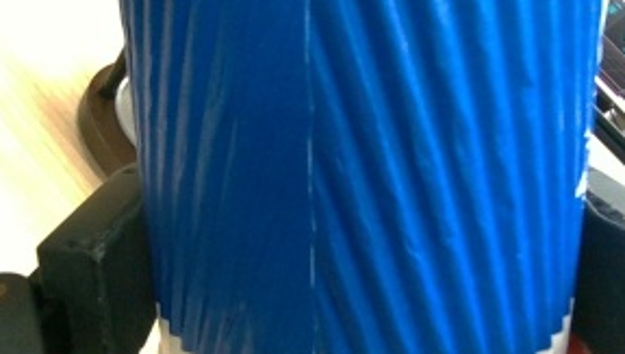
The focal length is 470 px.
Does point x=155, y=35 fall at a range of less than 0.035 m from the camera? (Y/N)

N

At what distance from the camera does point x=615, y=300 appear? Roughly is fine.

about 0.07 m

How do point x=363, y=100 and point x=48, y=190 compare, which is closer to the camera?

point x=363, y=100

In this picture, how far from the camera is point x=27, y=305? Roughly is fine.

about 0.06 m

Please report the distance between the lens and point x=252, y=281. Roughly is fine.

about 0.05 m

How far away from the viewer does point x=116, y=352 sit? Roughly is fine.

about 0.07 m

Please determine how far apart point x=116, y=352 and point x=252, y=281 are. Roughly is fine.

about 0.03 m

